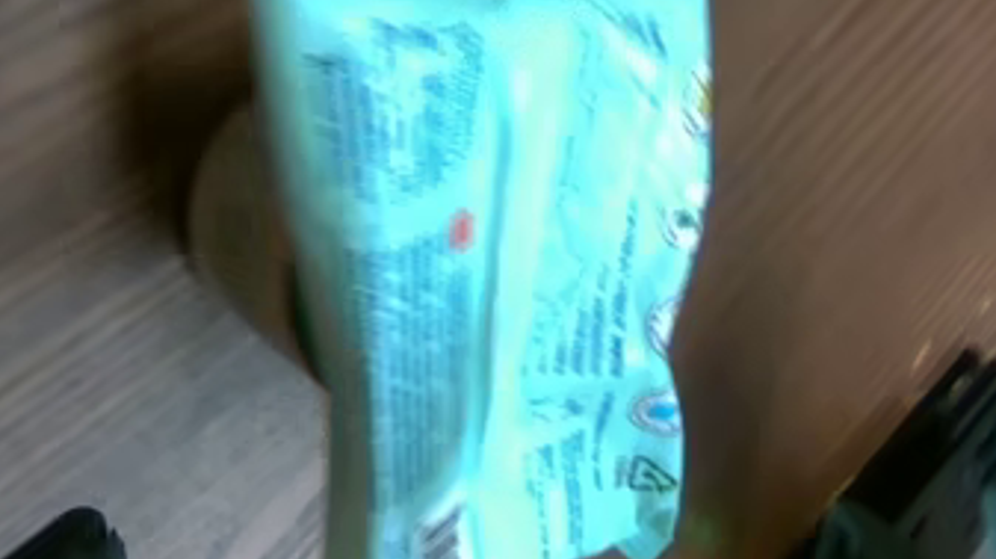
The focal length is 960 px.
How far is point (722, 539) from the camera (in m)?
0.379
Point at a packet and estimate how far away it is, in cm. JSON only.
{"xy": [486, 84], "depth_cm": 13.0}
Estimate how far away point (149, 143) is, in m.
0.219
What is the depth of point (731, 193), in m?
0.335
